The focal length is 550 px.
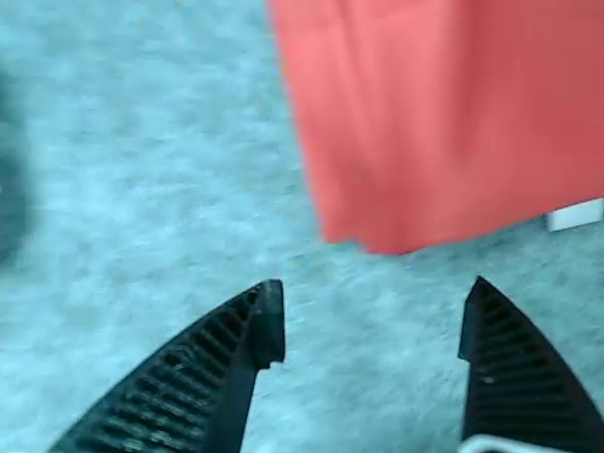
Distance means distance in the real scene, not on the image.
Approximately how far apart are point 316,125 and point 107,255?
0.08 m

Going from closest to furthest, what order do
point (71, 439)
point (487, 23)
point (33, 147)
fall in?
point (71, 439)
point (487, 23)
point (33, 147)

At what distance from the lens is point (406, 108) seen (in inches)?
5.71

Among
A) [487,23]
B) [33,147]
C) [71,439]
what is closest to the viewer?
[71,439]

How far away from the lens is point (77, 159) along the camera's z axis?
6.39 inches

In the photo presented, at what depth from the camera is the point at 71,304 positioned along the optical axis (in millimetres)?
176

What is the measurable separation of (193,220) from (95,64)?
5.2cm

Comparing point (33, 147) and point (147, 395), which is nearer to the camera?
point (147, 395)

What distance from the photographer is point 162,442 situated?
83mm

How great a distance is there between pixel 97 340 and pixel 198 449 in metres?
0.11

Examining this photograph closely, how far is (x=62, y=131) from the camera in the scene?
16.0 cm

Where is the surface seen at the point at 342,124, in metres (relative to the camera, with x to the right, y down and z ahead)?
(0.011, -0.028, 0.150)

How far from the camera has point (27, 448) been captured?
0.637 feet

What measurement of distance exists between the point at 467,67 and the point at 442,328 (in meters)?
0.08

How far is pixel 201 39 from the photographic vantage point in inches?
5.96

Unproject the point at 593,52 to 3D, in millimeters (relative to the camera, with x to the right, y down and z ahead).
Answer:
(77, -46, 144)

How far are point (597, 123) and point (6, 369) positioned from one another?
0.641 ft

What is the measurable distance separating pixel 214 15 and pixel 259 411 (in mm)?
124

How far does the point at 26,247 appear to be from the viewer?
171 millimetres

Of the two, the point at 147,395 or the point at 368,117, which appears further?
the point at 368,117

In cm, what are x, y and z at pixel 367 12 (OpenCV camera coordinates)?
(1.7, -5.4, 13.9)

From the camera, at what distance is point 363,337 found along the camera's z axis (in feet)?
0.58

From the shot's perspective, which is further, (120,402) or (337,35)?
(337,35)
